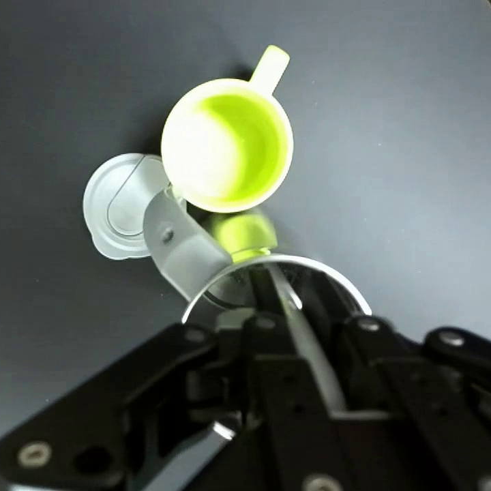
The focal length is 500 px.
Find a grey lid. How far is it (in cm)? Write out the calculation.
Position in the image: (125, 205)
Endpoints: (108, 257), (135, 153)
Apparent span = sqrt((135 - 108)^2 + (257 - 153)^2) = 107 px
Real span ≈ 9.1 cm
Depth = focal length * real span / apparent span = 500 * 9.1 / 107 = 42.5 cm
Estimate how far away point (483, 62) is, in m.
0.399
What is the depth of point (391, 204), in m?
0.421
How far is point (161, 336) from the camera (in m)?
0.121
